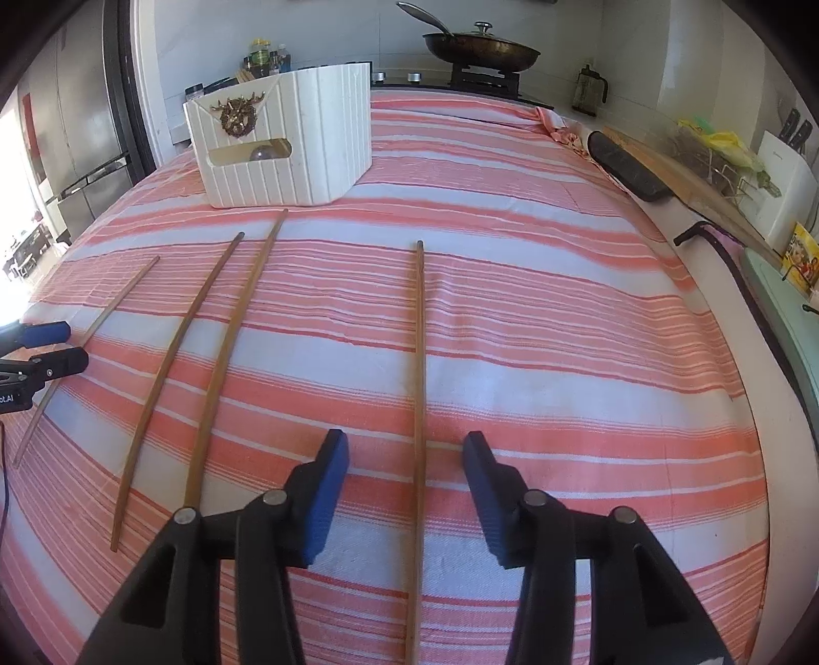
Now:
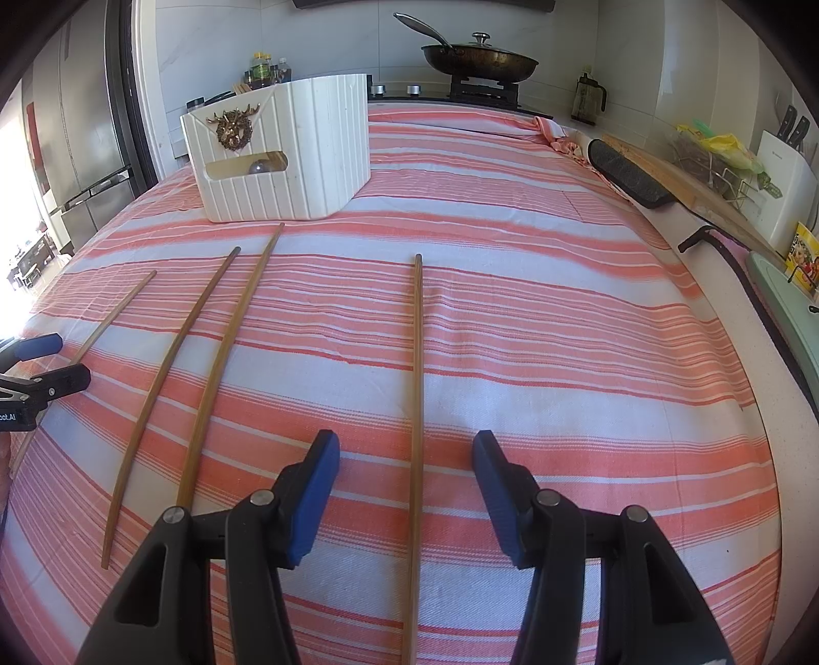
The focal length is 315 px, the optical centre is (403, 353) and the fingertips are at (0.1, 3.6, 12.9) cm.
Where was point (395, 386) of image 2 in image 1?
[398, 366]
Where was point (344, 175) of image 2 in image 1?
[346, 162]
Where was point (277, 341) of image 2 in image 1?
[283, 324]
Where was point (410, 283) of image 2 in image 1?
[411, 268]
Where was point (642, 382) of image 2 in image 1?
[634, 368]
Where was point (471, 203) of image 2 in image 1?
[471, 192]
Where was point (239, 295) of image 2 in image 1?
[244, 279]
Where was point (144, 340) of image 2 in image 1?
[149, 325]
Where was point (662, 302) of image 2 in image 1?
[655, 292]
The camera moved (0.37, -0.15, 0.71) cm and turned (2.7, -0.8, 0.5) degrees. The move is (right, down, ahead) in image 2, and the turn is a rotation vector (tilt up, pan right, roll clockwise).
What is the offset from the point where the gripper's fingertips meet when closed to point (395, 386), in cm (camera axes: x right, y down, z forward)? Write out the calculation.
Match in image 1: (398, 366)
Lens distortion: small
Without the rotation = (398, 366) rotated by (-2.7, 0.8, -0.5) degrees = (403, 381)
Disparity in x = 403 - 395 = 8 px, too small to triangulate
Depth: about 14.2 cm
Right of the camera = (x - centre x) * depth / focal length = (395 - 403) * 14.2 / 315 = -0.4 cm
Down from the camera = (y - centre y) * depth / focal length = (386 - 353) * 14.2 / 315 = 1.5 cm
From the fingertips = (right, down, depth) - fingertips = (-0.4, 1.5, 14.2) - (0.1, 3.6, 12.9) = (-0.5, -2.1, 1.3) cm
Between the fingers? no
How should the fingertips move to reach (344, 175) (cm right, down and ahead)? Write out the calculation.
Match in image 1: (346, 162)
Lens distortion: too large to triangulate
Depth: about 24.1 cm
Right of the camera: about -5.2 cm
Down from the camera: about -15.7 cm
From the fingertips = (right, down, depth) - fingertips = (-5.2, -15.7, 24.1) - (0.1, 3.6, 12.9) = (-5.3, -19.3, 11.2) cm
Between the fingers? no
